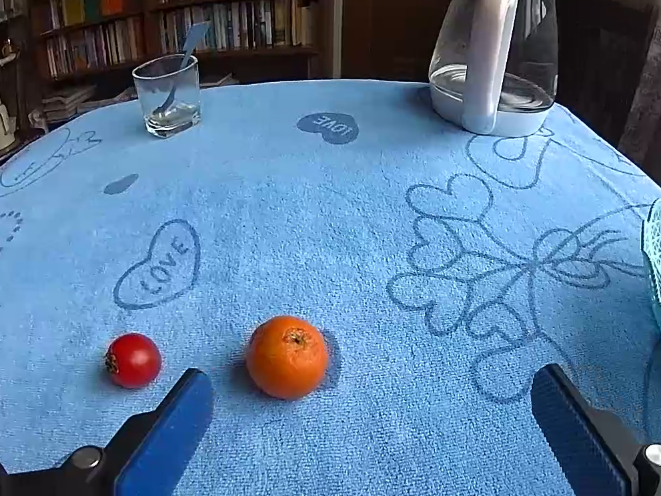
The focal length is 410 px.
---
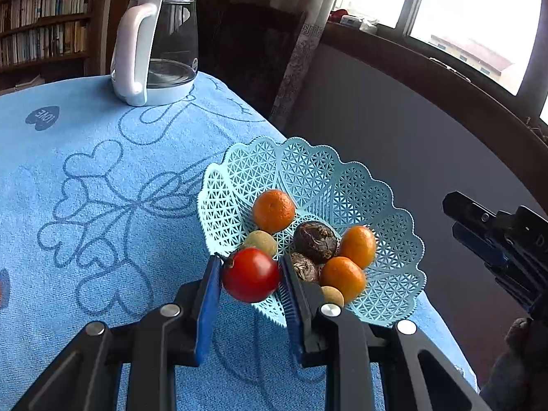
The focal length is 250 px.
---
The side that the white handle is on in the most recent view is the left.
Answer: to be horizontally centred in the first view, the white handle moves left.
